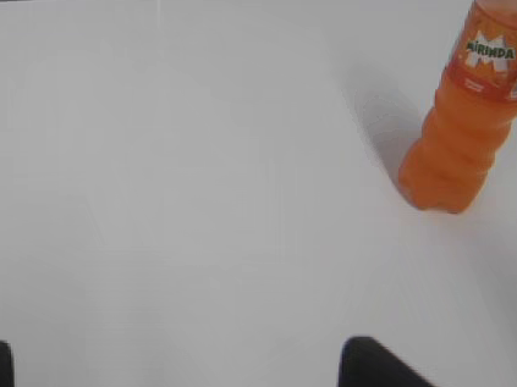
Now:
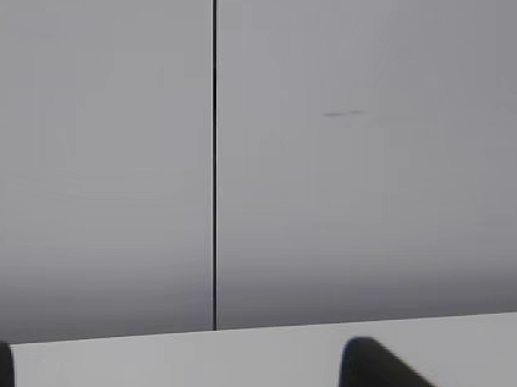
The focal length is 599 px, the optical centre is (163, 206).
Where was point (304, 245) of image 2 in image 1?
out of view
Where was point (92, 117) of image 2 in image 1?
out of view
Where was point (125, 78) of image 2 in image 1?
out of view
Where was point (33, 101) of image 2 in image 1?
out of view
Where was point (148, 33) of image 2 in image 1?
out of view
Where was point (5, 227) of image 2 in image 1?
out of view
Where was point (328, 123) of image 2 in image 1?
out of view
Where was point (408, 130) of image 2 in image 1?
out of view
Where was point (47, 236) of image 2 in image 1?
out of view
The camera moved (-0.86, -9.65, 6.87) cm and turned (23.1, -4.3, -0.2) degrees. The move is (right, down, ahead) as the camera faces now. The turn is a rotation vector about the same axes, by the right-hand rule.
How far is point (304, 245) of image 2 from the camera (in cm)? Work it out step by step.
In image 1: out of view, so can't triangulate
Depth by eye ≈ 73.7 cm
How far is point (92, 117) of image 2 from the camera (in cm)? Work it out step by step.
In image 1: out of view, so can't triangulate
Depth by eye ≈ 66.3 cm
